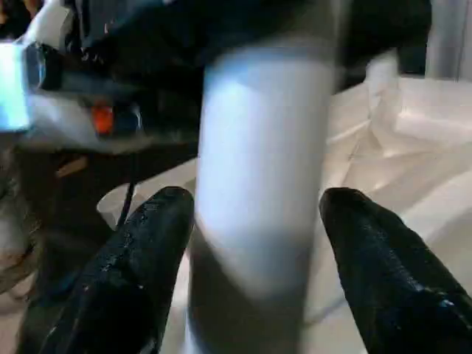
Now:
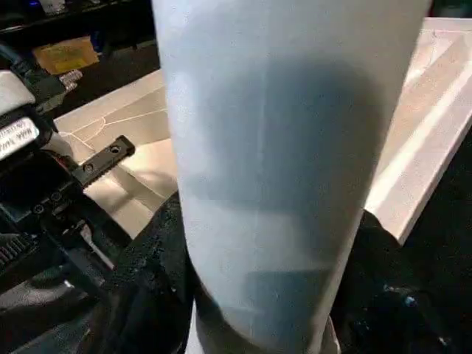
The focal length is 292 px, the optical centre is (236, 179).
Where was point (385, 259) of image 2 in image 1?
on the gripper
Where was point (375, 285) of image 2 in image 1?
on the gripper
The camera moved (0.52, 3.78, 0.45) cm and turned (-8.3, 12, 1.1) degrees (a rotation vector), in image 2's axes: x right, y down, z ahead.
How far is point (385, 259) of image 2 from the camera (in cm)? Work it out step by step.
In image 1: it moves with the camera, so can't triangulate
Depth ≈ 6.7 cm
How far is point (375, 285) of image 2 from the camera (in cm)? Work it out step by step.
In image 1: it moves with the camera, so can't triangulate
Depth ≈ 6.4 cm
